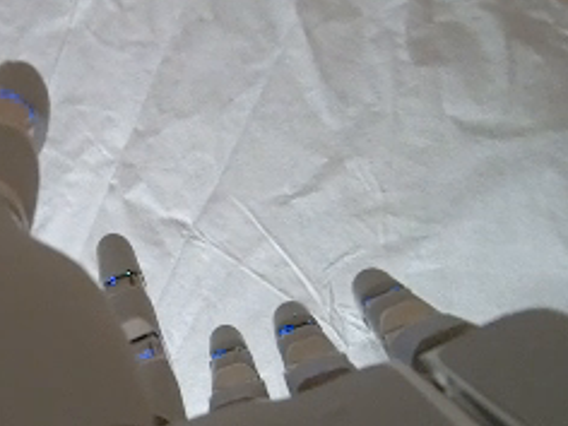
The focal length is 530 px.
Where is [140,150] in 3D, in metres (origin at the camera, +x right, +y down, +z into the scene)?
(-0.164, -0.069, 0.611)

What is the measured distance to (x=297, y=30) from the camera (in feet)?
1.942

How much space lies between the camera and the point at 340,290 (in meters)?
0.599

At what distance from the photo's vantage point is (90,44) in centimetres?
60.2

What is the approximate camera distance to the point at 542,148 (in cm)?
58.3

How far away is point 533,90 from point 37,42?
0.499 m

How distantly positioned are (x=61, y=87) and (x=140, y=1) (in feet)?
0.420

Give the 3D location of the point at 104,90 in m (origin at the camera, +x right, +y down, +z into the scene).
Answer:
(-0.206, -0.134, 0.607)

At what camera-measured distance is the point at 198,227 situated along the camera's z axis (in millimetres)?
611

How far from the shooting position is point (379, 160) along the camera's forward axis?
1.938ft

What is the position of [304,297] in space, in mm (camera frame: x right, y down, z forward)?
(16, 83, 603)

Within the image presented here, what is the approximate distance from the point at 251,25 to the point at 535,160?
0.921 feet

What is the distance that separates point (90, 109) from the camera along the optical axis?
24.01 inches

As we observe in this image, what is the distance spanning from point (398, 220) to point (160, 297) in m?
0.259

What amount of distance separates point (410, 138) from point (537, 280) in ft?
0.534

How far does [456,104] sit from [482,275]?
5.84 inches

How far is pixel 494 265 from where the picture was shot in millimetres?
592

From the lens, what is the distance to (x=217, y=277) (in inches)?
24.11
